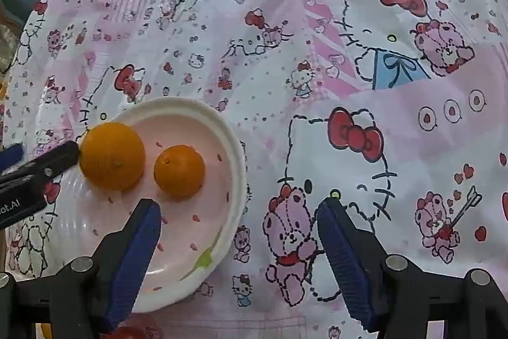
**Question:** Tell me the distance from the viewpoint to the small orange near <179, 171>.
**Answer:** About 23.5 centimetres.

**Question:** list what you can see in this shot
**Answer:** There are two orange fruits on a pink dish, a cartoon-print cloth, some partly hidden round items at the bottom left, and black and blue gripper parts.

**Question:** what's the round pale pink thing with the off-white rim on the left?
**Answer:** It's a plate, or a shallow bowl.

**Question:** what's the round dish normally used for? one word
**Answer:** Serving

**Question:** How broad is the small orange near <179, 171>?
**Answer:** About 4.3 centimetres.

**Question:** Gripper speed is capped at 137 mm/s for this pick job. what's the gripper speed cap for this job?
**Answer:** The gripper speed is capped at 137 mm/s.

